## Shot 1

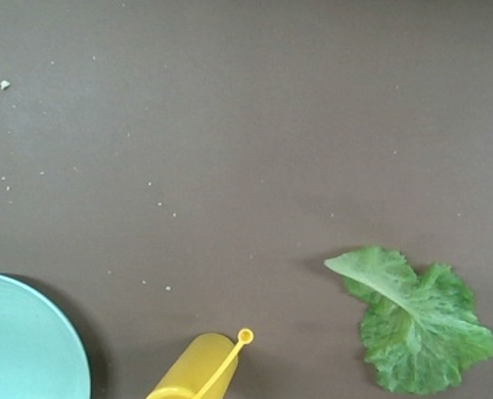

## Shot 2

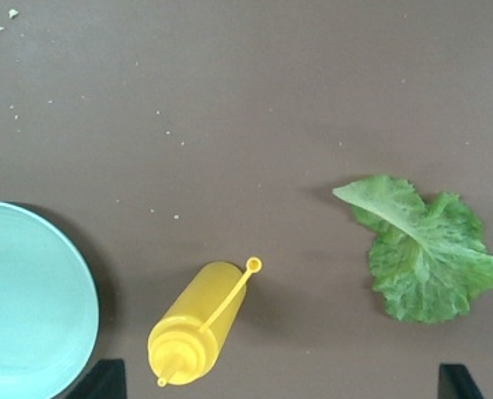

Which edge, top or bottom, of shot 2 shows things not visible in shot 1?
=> Bottom
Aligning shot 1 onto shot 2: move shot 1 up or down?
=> Up
